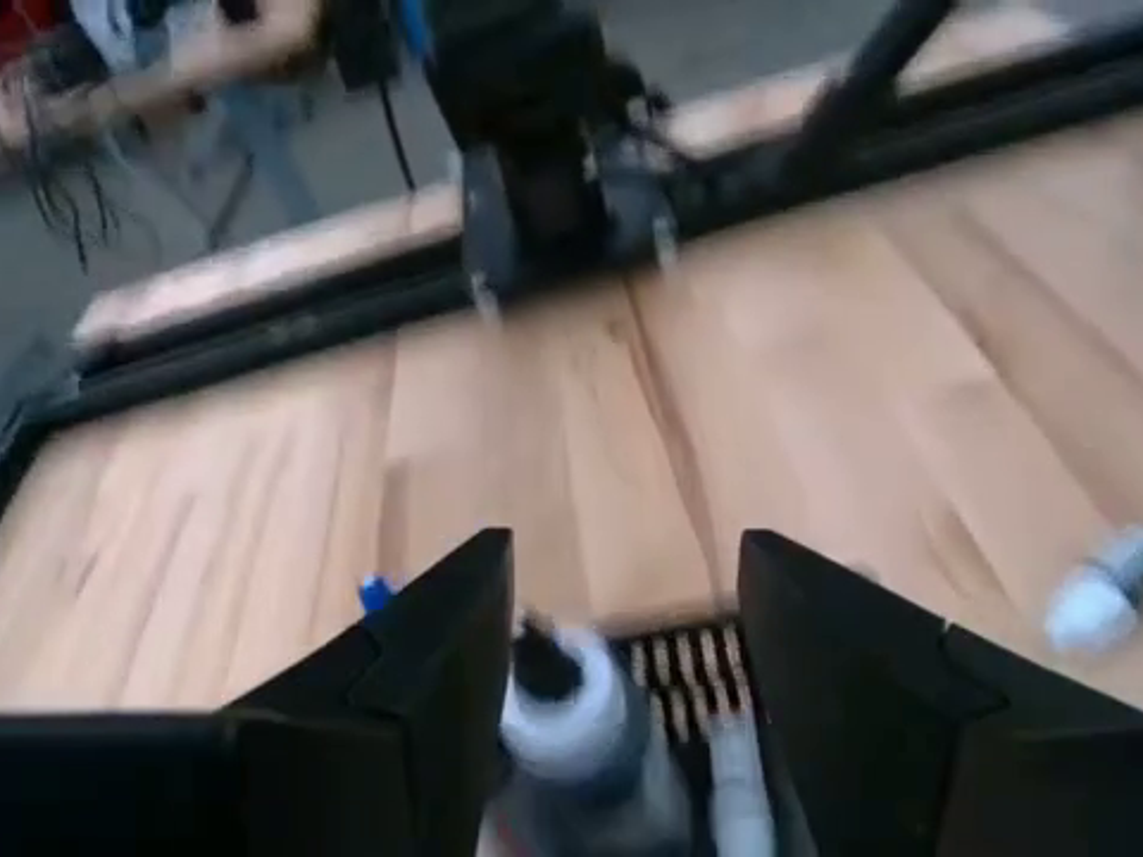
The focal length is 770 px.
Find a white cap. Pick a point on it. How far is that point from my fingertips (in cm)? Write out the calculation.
Where the fingertips would meet: at (632, 570), depth ~ 11.0 cm
White cap: at (1091, 617), depth ~ 22.8 cm
Ahead = object depth - fingertip depth = 22.8 - 11.0 = 11.8 cm
Right of the fingertips ~ 14.9 cm
Down from the fingertips ~ 3.6 cm
Straight-line distance = sqrt(ahead**2 + right**2 + down**2) = sqrt(11.8**2 + 14.9**2 + 3.6**2) = 19.3 cm
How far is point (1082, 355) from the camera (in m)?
0.313
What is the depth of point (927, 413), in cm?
31.5
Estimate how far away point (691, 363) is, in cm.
37.7
